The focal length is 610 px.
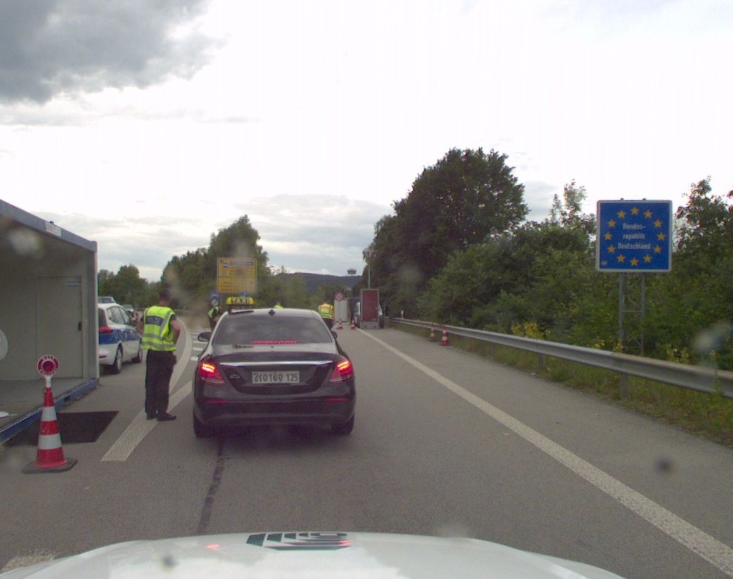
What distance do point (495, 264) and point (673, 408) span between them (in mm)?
16028

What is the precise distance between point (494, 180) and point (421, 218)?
574cm

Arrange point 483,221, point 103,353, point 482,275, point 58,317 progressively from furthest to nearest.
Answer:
point 483,221
point 482,275
point 103,353
point 58,317

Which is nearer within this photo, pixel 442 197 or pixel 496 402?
pixel 496 402

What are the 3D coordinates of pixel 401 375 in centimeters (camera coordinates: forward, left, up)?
(1315, -66, -180)

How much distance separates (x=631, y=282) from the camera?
18.9 metres

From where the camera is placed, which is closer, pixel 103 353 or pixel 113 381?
pixel 113 381

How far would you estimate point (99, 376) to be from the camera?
11.6m

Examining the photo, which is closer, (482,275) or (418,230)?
(482,275)

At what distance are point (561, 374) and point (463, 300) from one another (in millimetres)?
12041

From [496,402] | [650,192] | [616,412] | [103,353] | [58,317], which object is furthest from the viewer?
[650,192]

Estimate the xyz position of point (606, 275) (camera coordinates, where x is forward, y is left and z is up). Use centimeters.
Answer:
(1630, -585, 34)

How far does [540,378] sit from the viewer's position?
13.0 m

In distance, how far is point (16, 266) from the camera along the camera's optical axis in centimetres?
1118

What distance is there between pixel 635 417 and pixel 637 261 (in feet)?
19.7

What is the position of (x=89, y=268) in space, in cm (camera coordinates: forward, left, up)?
(1150, 550, 41)

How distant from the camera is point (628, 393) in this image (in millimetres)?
10337

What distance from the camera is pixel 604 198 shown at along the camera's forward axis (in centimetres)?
1421

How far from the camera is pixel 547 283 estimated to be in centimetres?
2179

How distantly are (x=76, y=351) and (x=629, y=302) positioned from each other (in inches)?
551

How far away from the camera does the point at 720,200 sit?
46.6 ft

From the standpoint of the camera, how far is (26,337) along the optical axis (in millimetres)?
11198

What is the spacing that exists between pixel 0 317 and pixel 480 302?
1767 centimetres
